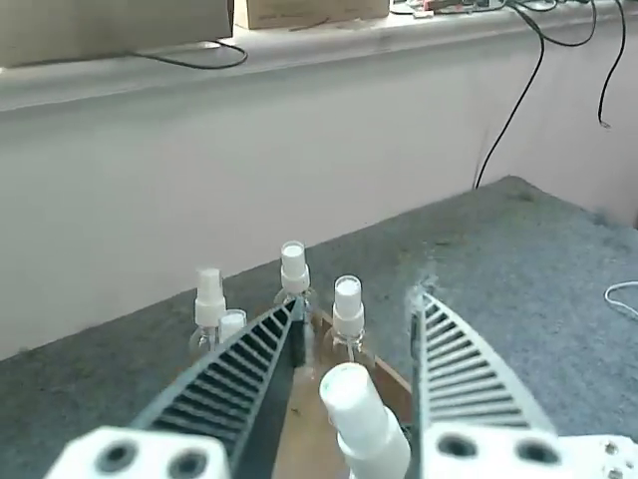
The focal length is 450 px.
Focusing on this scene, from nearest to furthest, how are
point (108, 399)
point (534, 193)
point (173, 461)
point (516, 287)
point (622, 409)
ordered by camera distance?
point (173, 461), point (622, 409), point (108, 399), point (516, 287), point (534, 193)

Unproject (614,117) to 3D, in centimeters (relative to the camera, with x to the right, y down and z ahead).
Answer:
(57.2, -23.4, 87.1)

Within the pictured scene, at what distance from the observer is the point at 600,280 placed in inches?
21.08

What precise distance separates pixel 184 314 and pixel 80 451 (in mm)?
460

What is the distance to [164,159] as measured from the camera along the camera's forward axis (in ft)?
1.524

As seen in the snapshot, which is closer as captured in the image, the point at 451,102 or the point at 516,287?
the point at 516,287

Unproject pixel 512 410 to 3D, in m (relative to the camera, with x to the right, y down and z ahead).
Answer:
(0.036, 0.032, 0.084)

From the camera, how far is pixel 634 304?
49.9 cm

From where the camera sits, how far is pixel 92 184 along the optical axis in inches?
17.20

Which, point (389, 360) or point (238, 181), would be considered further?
point (238, 181)

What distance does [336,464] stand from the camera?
35.3 centimetres

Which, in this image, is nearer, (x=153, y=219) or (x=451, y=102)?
(x=153, y=219)

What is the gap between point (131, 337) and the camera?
1.602 ft

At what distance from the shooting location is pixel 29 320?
0.455m

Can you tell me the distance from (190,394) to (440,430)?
49 mm

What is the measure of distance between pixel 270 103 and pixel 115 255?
0.772 ft

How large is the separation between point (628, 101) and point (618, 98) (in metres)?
0.043

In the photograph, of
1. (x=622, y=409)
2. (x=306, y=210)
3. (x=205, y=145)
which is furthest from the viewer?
(x=306, y=210)

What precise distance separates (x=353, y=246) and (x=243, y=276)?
6.16 inches

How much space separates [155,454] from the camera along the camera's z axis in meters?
0.073

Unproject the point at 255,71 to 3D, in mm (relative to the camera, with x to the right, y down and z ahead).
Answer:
(-63, -169, 456)

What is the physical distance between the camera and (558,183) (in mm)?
875

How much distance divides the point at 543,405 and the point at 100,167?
459 millimetres
